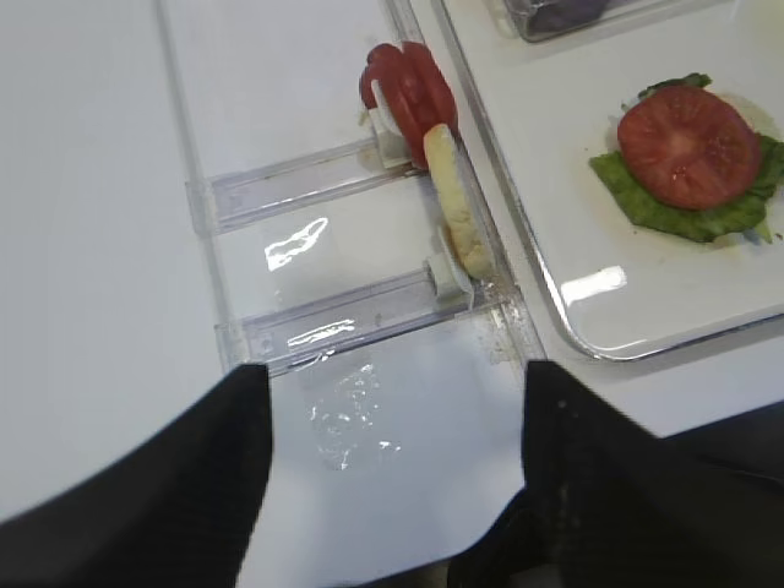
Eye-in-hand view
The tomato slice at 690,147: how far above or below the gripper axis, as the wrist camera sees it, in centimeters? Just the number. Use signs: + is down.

-0.6

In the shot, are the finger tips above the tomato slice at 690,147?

no

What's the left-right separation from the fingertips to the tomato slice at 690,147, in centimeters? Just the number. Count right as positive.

+17.4

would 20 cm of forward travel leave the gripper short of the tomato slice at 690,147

yes

